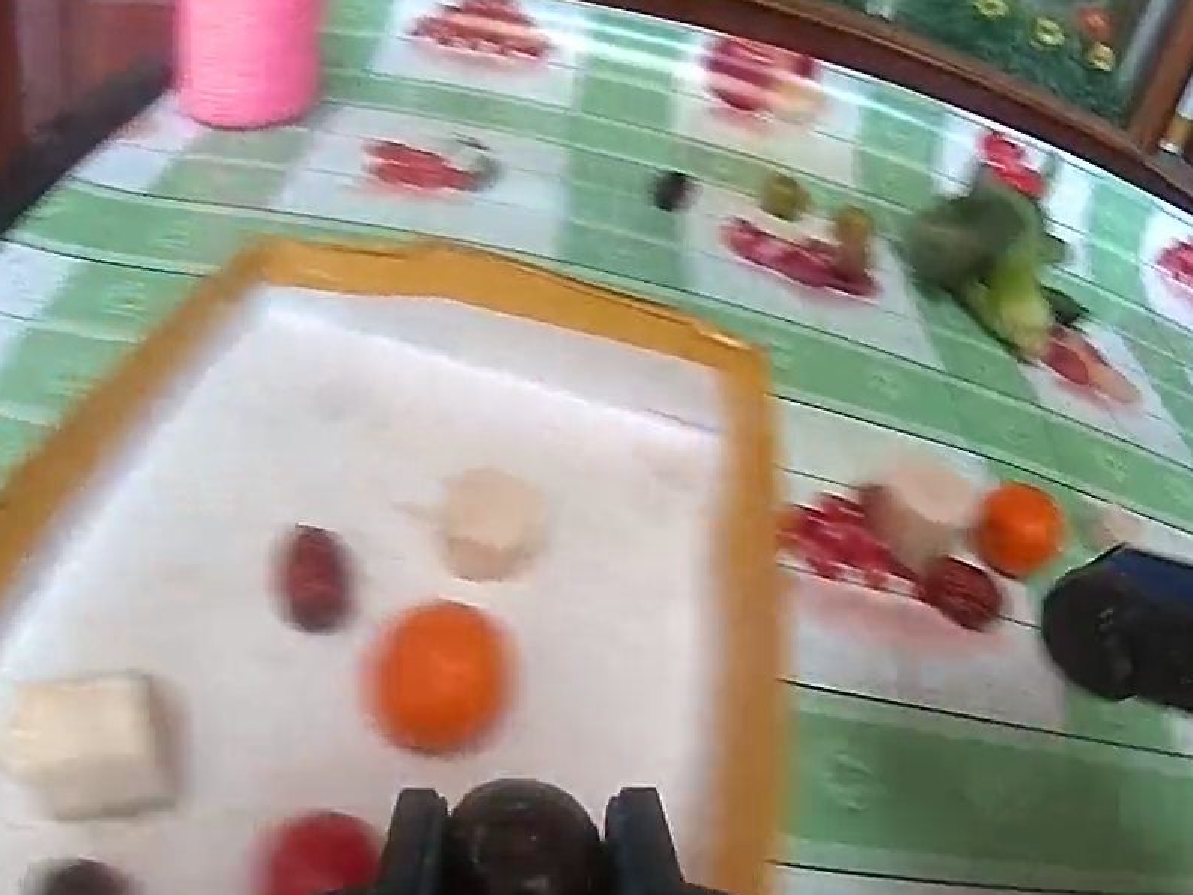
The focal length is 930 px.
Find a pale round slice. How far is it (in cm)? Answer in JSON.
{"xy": [489, 522], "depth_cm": 25.9}
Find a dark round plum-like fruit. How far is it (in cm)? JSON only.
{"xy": [522, 889], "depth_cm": 10.5}
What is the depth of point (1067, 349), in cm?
47.1
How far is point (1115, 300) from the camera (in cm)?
55.2
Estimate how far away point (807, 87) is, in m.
0.540
